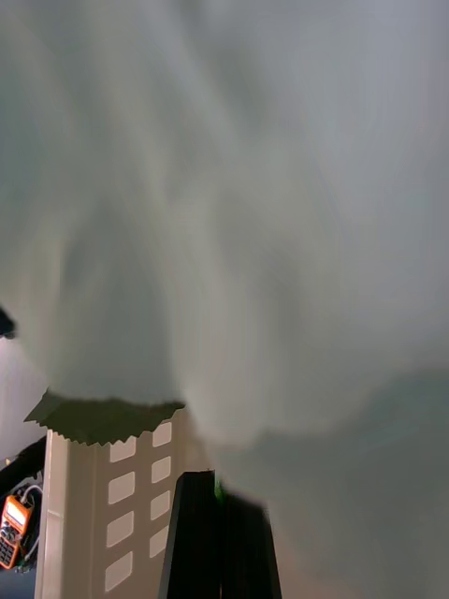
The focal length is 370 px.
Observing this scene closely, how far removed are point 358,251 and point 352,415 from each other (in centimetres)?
8.2

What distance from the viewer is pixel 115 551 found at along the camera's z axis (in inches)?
8.94

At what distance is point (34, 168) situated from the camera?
0.231m

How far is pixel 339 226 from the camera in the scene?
18.0cm

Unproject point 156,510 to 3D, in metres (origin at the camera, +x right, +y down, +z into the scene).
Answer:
(-0.047, 0.151, 0.261)

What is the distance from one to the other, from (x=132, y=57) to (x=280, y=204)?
0.122 metres

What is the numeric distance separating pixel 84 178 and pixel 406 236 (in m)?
0.185

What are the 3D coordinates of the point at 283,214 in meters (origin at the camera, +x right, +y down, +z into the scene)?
(0.031, -0.043, 0.186)

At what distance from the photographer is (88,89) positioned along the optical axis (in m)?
0.217

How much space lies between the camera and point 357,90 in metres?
0.172

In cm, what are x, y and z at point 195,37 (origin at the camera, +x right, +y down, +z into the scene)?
(-1.4, -13.9, 19.2)

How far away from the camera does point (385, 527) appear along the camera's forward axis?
0.632 feet

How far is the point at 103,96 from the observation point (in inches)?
8.46

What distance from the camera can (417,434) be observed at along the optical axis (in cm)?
18.5

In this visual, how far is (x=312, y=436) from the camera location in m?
0.184

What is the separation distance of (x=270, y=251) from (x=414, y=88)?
9.8 cm

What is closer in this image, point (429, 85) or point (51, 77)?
point (429, 85)

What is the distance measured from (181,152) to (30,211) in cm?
10.8

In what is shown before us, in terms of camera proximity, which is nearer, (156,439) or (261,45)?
(261,45)

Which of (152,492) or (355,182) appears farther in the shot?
(152,492)

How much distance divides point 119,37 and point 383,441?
26.3cm
